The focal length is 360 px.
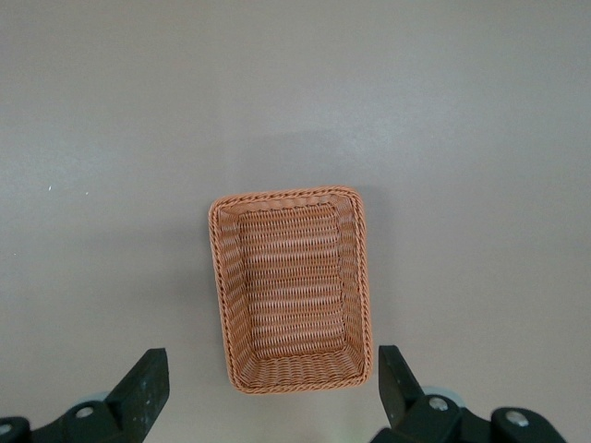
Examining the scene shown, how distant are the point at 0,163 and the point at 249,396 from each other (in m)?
0.604

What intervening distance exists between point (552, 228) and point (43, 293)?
909mm

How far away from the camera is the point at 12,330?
655mm

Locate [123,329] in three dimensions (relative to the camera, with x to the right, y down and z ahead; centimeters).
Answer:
(-32.0, 19.5, 65.1)

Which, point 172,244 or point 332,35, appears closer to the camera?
point 332,35

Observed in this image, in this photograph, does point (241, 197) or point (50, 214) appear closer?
point (241, 197)

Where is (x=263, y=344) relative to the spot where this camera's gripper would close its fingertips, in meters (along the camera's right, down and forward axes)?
(-0.051, 0.162, 0.485)

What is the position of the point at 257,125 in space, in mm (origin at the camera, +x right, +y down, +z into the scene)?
(-68, -162, 596)

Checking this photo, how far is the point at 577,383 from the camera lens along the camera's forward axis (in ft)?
2.128

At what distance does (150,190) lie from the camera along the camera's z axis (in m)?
0.615

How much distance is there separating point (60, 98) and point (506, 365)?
3.000ft

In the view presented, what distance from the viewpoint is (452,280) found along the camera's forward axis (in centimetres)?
62.6

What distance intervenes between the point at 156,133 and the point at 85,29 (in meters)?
0.199

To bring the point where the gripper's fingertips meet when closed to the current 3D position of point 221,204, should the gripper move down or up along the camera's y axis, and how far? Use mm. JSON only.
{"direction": "up", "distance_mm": 89}

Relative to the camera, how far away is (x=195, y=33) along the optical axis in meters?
0.577

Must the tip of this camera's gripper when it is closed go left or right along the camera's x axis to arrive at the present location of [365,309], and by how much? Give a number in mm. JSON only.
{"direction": "right", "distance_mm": 121}

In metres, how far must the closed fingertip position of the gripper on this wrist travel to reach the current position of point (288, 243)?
0.456

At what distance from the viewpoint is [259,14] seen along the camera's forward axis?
0.570m

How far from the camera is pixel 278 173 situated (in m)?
0.607

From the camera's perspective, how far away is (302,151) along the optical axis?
600 mm

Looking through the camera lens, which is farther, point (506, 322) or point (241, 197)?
point (506, 322)

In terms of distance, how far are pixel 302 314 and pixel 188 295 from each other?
0.676 feet

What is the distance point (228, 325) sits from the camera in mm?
589

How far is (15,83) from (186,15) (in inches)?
12.27

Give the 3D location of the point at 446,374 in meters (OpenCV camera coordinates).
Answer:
(0.273, 0.278, 0.652)
